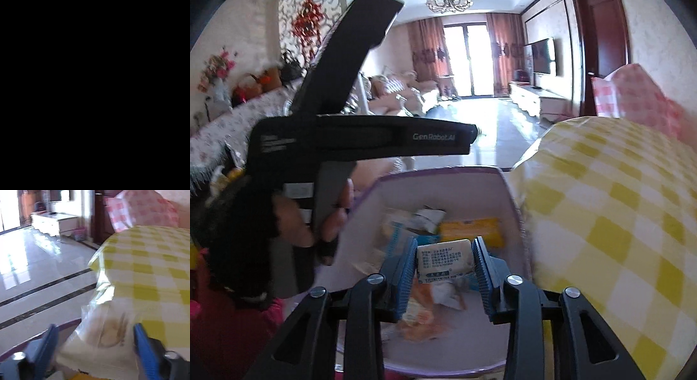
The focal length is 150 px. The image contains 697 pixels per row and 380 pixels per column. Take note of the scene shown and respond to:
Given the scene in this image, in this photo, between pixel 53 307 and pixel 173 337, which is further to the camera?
pixel 53 307

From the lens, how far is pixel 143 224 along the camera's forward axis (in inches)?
47.83

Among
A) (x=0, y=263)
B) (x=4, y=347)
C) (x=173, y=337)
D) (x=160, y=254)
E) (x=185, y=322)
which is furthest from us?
(x=0, y=263)

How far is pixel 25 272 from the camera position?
1.99 metres

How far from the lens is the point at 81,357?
9.3 centimetres

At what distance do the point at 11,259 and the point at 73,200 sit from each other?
5.914 feet

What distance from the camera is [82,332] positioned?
102mm

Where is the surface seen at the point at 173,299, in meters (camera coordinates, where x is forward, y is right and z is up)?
(0.298, 0.173, -0.031)

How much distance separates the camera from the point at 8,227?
13.483ft

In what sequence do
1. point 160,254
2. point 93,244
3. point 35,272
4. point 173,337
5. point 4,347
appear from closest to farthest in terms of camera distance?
1. point 173,337
2. point 160,254
3. point 4,347
4. point 35,272
5. point 93,244

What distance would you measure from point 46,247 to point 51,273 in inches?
41.85

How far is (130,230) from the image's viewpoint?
77.8cm

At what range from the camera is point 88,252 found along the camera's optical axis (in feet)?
8.24

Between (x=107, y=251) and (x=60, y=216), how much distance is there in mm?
3180

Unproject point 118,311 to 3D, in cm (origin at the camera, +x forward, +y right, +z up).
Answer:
(11.8, 1.9, -2.1)

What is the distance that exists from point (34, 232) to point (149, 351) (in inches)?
171.76

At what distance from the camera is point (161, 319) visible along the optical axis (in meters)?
0.25

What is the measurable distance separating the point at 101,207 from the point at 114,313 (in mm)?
2736

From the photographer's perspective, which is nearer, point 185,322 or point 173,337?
point 173,337

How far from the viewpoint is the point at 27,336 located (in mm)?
1099

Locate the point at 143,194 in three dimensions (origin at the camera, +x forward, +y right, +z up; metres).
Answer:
(1.175, 0.452, 0.863)

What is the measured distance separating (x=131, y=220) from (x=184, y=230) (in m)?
0.48

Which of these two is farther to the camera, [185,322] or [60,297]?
[60,297]
